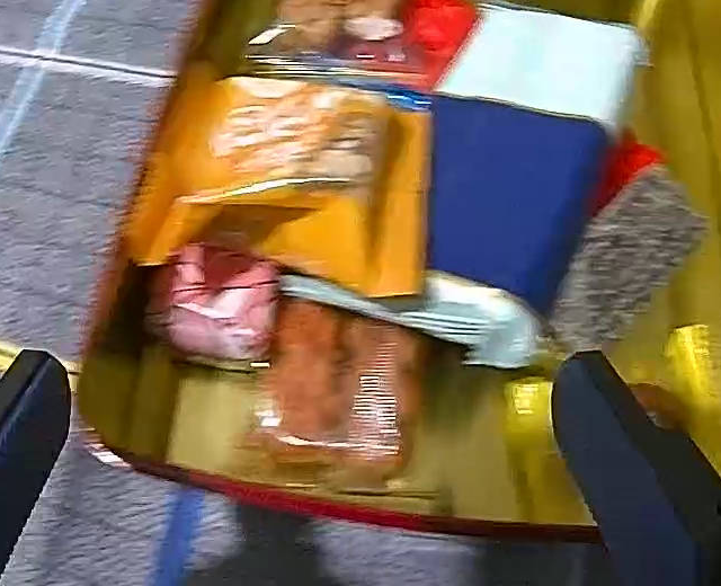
### Please tell me the depth of the point at (514, 309) as seen from the camera. [cm]
approximately 14.9cm

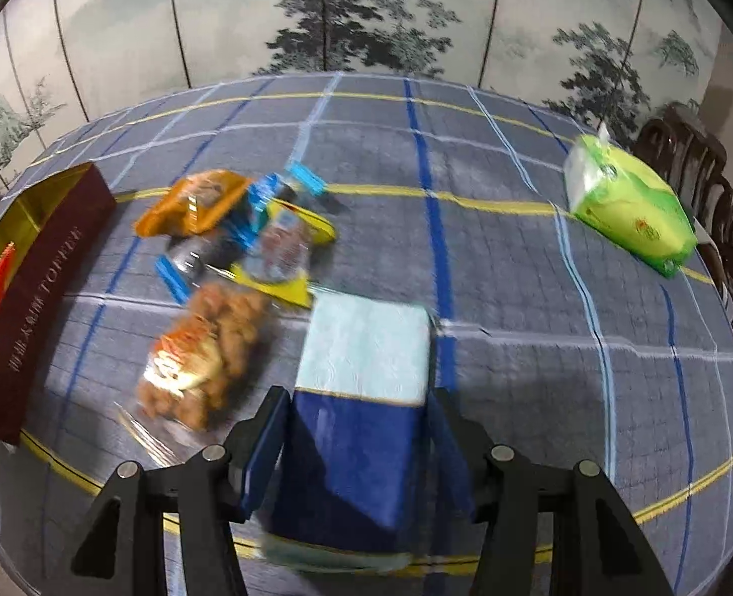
### Please tell me the depth of the point at (154, 414) as seen from the camera. [cm]
approximately 10.5cm

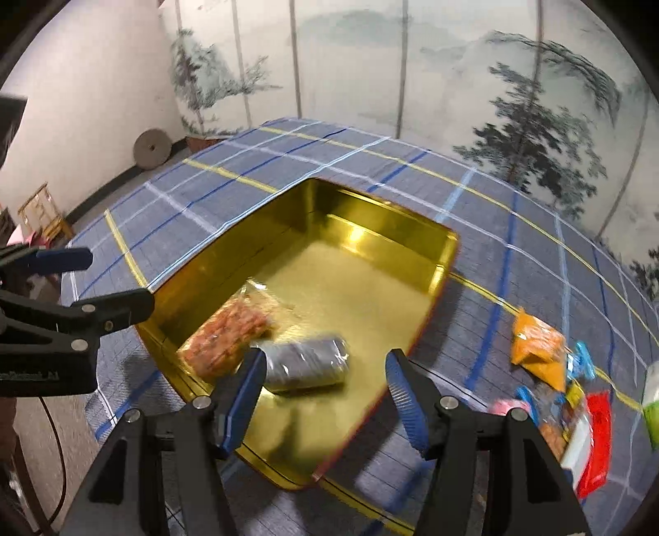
### Please tell me the depth of the point at (315, 393) as seen from the camera. [cm]
approximately 17.2cm

